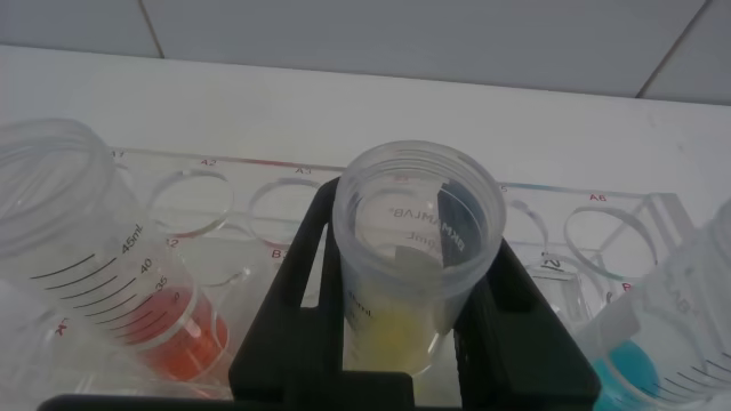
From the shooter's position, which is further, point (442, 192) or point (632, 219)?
point (632, 219)

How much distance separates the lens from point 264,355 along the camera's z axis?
70mm

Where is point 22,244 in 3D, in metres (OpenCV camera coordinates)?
(-0.063, 0.006, 0.067)

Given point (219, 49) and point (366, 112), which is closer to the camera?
point (366, 112)

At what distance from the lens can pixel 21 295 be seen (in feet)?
0.611

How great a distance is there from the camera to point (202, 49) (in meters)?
0.305

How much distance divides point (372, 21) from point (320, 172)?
0.416 feet

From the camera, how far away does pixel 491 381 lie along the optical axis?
70 mm

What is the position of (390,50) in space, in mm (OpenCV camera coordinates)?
(21, -125, 291)

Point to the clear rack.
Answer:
(229, 184)

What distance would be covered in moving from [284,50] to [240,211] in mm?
153

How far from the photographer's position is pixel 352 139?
260 millimetres

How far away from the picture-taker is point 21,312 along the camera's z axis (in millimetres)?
180

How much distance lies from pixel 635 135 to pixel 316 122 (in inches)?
9.28

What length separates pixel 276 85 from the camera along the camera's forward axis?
0.298 meters

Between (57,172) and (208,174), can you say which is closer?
(57,172)

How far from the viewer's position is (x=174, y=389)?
6.07 inches

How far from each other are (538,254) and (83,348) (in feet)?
0.758
